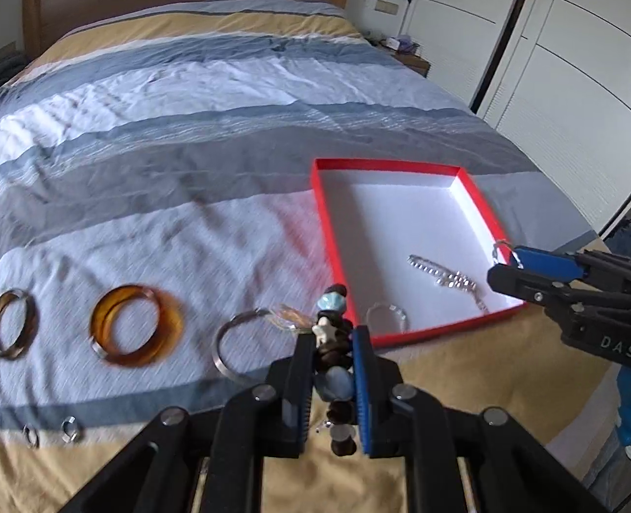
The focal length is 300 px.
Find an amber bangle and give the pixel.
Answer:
(135, 326)

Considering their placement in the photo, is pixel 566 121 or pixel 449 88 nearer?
pixel 566 121

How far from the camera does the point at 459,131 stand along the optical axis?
566 mm

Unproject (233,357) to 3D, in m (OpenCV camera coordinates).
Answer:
(-0.064, 0.078, 0.219)

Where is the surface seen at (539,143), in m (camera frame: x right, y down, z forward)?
(1.013, -0.521, 1.025)

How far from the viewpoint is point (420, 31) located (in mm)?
1439

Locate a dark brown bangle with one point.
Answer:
(11, 323)

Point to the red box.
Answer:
(339, 240)

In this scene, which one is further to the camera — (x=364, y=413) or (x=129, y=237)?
(x=129, y=237)

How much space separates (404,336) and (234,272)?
15.7 centimetres

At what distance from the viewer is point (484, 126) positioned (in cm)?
63.3

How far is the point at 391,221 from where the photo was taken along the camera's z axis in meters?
0.333

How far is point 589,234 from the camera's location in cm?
43.2

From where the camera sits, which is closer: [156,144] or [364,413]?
[364,413]

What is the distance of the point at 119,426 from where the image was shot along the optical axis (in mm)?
162

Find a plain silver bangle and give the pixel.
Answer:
(236, 350)

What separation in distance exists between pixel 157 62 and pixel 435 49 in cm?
157.1

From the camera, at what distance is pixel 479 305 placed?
11.15 inches

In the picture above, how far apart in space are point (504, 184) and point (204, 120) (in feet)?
1.722

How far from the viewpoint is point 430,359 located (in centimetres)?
23.6

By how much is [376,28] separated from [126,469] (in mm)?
2192
